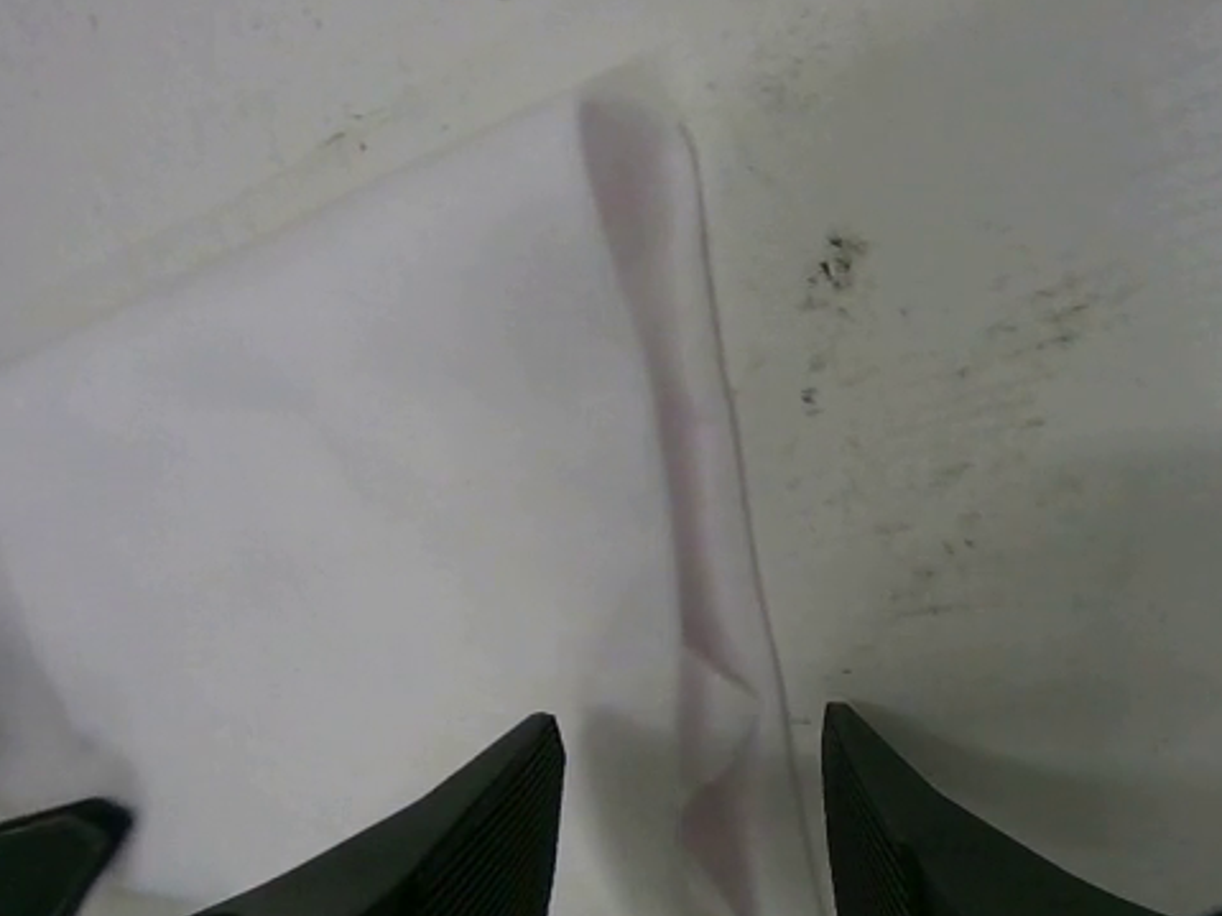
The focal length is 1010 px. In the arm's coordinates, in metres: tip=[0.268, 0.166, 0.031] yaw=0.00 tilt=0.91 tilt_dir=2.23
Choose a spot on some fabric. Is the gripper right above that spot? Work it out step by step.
Fabric: at (366, 544)
Going straight down, the gripper lands at: (751, 706)
Gap right in the image: about -0.100 m
Gap up in the image: about 0.019 m
Image right, in the arm's axes = (cos(yaw), sin(yaw)) = (cos(0.00), sin(0.00)) = (1.000, 0.000)
Image up, in the arm's axes = (-sin(yaw), cos(yaw)) = (0.000, 1.000)
Move = gap right * image right + gap up * image up = -0.100 * (1.000, 0.000) + 0.019 * (0.000, 1.000) = (-0.100, 0.019) m
Target = tip + move = (0.268, 0.166) + (-0.100, 0.019) = (0.168, 0.185) m
Distance to move = sqrt((-0.100)^2 + 0.019^2) = 0.102 m
Lined up (within 0.02 m)? 0.102 >= 0.02, so no
